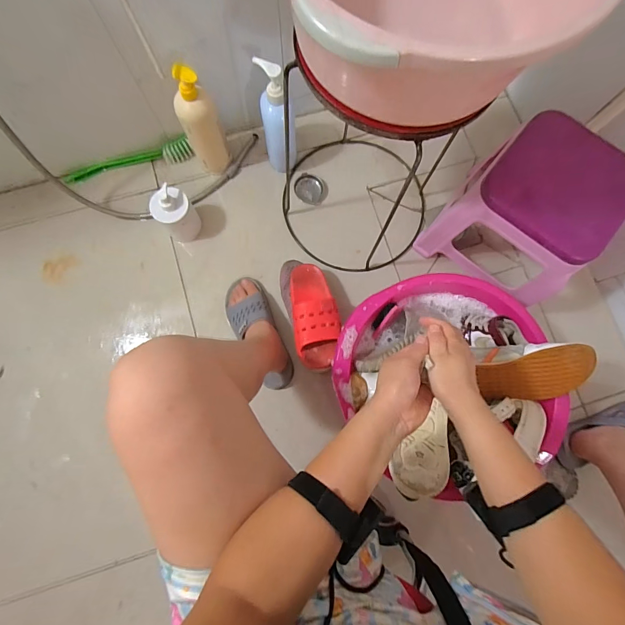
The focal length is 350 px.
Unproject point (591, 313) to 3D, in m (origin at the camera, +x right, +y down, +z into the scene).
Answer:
(0.657, 0.002, 0.836)

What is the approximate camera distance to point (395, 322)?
2.293 feet

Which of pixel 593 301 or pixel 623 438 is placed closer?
pixel 623 438

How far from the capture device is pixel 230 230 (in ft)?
2.878

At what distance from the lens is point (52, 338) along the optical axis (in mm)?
804

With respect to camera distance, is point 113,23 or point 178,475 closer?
point 178,475

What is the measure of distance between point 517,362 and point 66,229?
103.3 cm

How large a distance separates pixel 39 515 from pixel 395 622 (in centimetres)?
79.4

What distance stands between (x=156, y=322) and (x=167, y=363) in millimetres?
541

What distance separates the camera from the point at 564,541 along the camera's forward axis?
12.64 inches

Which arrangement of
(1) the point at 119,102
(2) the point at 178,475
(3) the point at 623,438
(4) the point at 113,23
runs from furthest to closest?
1. (1) the point at 119,102
2. (3) the point at 623,438
3. (4) the point at 113,23
4. (2) the point at 178,475

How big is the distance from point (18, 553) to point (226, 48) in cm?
112.7

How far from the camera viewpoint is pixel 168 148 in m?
0.891

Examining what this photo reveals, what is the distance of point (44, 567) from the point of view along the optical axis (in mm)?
770

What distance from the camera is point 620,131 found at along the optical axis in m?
0.698

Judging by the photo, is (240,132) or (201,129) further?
(240,132)

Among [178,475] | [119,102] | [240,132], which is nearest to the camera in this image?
[178,475]

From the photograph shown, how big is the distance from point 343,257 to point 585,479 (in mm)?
705

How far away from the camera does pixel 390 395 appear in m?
0.391

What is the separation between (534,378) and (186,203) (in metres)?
0.764

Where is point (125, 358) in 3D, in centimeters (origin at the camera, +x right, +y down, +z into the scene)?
(-17.9, 4.4, 33.8)

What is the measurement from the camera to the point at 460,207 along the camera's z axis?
0.703 metres

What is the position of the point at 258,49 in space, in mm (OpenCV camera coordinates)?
(-107, -528, 712)
